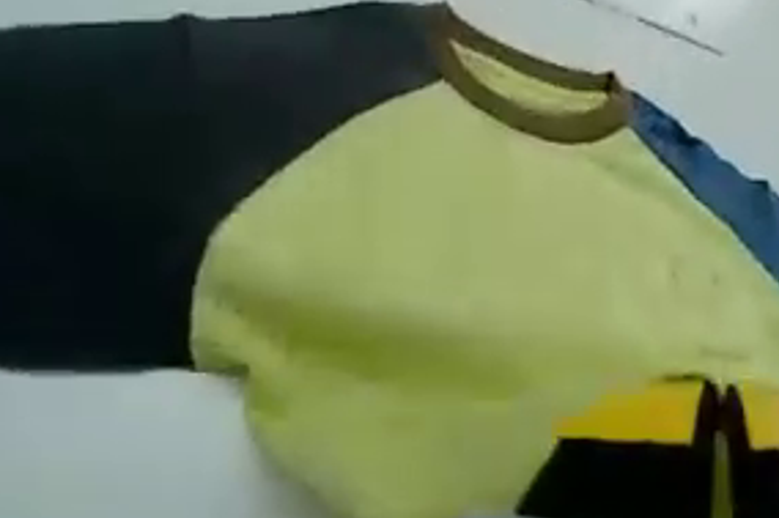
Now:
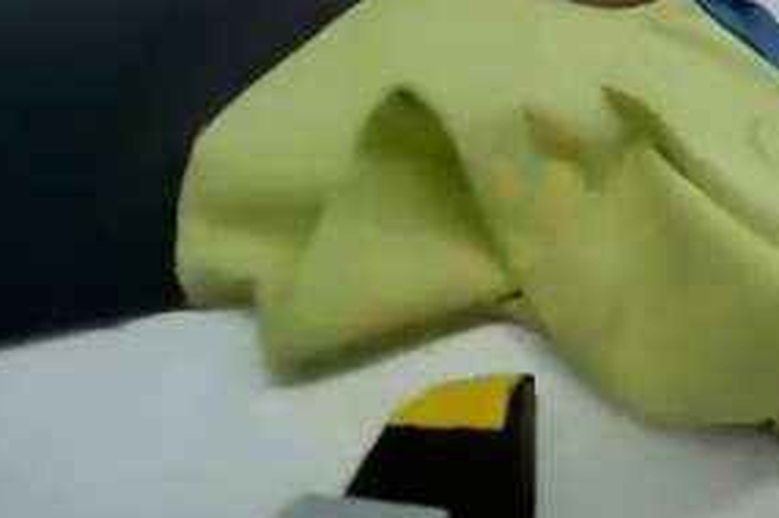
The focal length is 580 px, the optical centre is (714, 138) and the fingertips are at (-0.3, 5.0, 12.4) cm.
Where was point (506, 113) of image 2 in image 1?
[466, 238]
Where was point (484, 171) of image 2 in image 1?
[442, 291]
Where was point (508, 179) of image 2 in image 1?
[462, 300]
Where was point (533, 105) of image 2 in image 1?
[489, 232]
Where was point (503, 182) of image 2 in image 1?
[457, 302]
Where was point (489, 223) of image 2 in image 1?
[444, 340]
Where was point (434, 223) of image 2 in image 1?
[398, 336]
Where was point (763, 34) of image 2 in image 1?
[701, 172]
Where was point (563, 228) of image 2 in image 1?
[506, 350]
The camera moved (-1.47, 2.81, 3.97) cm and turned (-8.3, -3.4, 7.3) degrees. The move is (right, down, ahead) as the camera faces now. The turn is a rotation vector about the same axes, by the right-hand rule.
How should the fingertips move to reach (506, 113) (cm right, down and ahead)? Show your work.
Same point in image 1: (466, 238)
Lens distortion: too large to triangulate
Estimated depth ≈ 13.9 cm
Right of the camera ≈ -5.2 cm
Down from the camera ≈ -0.6 cm
From the fingertips = (right, down, depth) - fingertips = (-5.2, -0.6, 13.9) - (-0.3, 5.0, 12.4) = (-4.9, -5.6, 1.5) cm
If I closed now, would that point be between the fingertips? no
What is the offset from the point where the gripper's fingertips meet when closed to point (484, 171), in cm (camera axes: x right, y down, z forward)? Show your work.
Same point in image 1: (442, 291)
Lens distortion: too large to triangulate
Estimated depth ≈ 13.1 cm
Right of the camera ≈ -5.5 cm
Down from the camera ≈ 0.8 cm
From the fingertips = (right, down, depth) - fingertips = (-5.5, 0.8, 13.1) - (-0.3, 5.0, 12.4) = (-5.2, -4.2, 0.7) cm
If I closed now, would that point be between the fingertips? no
